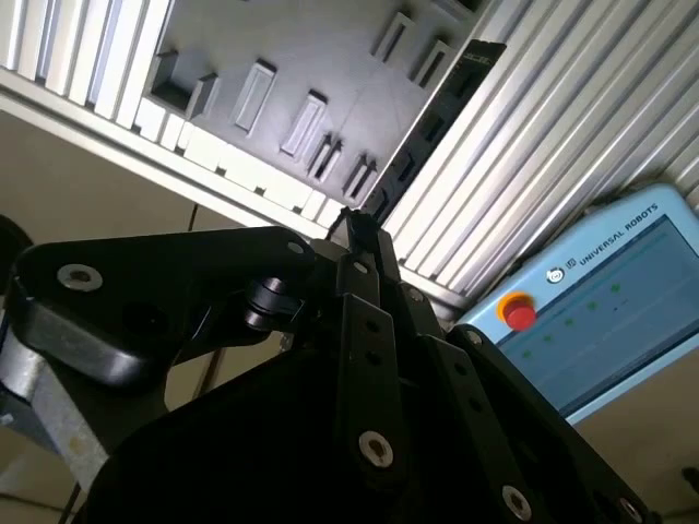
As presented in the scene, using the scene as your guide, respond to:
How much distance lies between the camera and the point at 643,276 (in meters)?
0.420

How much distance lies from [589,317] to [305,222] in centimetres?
30.6

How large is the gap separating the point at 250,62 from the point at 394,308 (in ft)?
0.978

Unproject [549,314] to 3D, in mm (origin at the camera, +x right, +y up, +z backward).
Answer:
(205, -55, -437)

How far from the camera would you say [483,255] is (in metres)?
0.443

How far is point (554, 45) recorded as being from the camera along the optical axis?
346 mm

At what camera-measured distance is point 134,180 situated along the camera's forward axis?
1.319 feet

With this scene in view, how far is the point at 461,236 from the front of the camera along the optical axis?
1.422 feet

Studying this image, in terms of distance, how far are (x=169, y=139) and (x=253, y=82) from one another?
97 millimetres

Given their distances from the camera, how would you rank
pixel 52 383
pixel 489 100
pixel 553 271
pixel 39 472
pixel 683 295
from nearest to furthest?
pixel 52 383 < pixel 489 100 < pixel 553 271 < pixel 683 295 < pixel 39 472

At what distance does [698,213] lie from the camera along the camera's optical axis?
420mm

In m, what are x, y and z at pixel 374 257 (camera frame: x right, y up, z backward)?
(0.008, 0.001, -0.140)

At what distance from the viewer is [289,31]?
33.4 cm

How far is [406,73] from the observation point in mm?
350

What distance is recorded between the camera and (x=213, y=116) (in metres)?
0.364

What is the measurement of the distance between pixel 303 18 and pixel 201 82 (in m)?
0.093

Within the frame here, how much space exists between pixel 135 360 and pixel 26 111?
415mm

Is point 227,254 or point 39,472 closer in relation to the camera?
point 227,254

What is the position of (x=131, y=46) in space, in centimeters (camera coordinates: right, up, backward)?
(-17.5, 17.3, -34.5)

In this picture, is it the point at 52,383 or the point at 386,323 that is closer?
the point at 52,383

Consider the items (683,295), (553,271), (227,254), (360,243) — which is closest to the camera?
(227,254)

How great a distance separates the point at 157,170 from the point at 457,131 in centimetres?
27.3

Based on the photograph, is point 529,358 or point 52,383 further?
point 529,358
